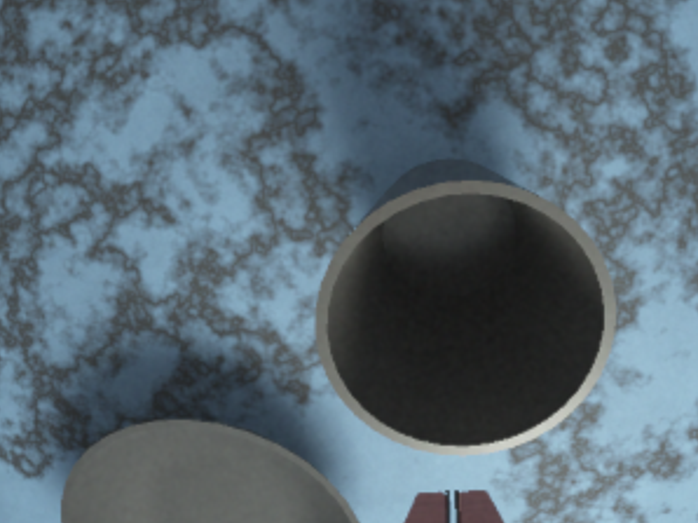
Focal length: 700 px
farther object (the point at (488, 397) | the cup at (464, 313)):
the cup at (464, 313)
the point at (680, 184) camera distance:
22.8 cm
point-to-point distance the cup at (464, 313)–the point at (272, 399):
8.6 cm
